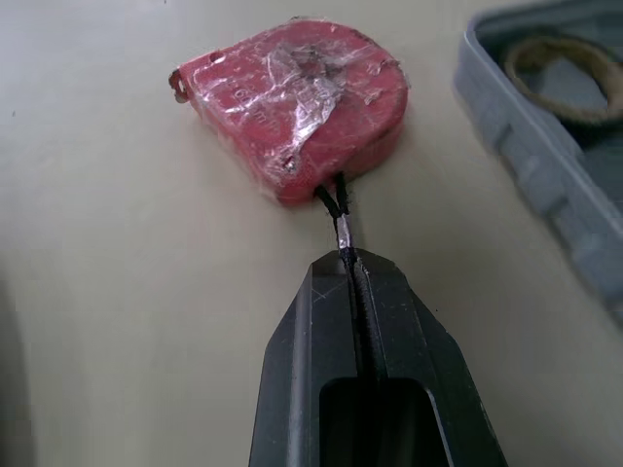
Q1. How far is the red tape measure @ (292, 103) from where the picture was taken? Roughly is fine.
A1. 11cm.

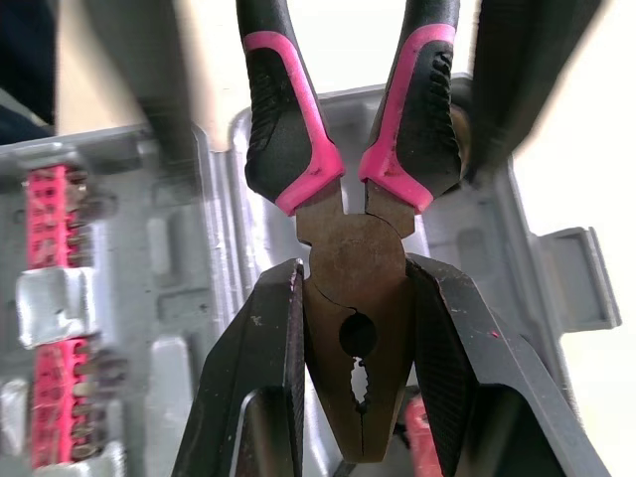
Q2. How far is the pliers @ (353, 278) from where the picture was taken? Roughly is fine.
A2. 9cm.

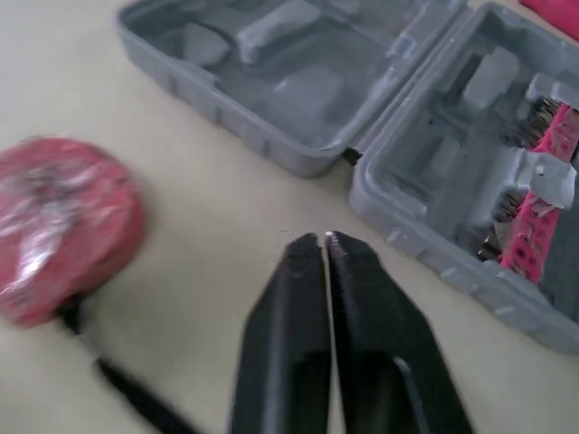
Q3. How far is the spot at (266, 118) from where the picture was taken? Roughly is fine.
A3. 17cm.

